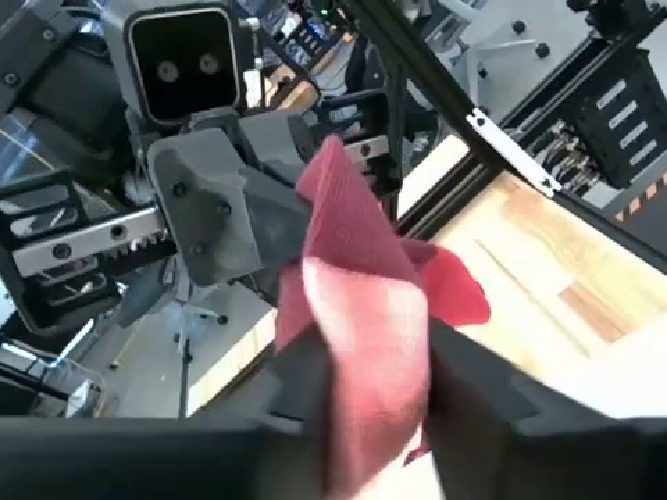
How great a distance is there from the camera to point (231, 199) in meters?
0.17

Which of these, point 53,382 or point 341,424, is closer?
point 341,424

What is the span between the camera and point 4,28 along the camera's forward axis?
0.691 ft

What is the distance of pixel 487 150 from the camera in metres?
0.63

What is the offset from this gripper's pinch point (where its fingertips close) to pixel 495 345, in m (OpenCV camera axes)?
(0.172, 0.087, 0.394)

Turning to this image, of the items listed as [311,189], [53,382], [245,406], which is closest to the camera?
[245,406]

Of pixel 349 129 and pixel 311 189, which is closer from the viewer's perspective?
pixel 311 189

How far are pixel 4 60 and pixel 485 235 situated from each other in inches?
21.30

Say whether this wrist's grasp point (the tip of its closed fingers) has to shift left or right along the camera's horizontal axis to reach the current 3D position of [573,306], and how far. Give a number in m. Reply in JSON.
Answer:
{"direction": "right", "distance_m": 0.239}

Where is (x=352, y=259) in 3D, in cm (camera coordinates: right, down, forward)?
(0.4, 0.2, 9.9)

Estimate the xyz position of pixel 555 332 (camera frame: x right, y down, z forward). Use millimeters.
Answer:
(230, 86, 461)

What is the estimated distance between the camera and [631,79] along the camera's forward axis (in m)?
0.61

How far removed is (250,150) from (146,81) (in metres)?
0.06

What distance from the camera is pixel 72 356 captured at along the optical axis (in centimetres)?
423.8

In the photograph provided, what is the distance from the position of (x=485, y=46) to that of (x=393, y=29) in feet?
7.78

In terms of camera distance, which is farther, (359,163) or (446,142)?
(446,142)

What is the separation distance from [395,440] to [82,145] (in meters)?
0.23

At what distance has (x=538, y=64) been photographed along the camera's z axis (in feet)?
7.04

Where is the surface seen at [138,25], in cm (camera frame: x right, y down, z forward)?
(-7.9, -9.0, 18.1)

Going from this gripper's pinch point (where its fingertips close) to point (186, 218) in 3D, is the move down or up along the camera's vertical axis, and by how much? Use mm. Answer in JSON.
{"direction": "up", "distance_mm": 32}

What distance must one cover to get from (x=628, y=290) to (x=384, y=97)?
0.35m

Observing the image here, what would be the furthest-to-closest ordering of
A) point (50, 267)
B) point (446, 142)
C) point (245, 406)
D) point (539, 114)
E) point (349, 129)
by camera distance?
1. point (446, 142)
2. point (539, 114)
3. point (349, 129)
4. point (50, 267)
5. point (245, 406)

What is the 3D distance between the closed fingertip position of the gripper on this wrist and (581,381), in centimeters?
10.7

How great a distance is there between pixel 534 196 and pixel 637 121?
216 millimetres

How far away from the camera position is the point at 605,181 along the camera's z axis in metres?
0.70

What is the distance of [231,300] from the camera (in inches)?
128.24

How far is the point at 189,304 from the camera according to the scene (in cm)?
344.9
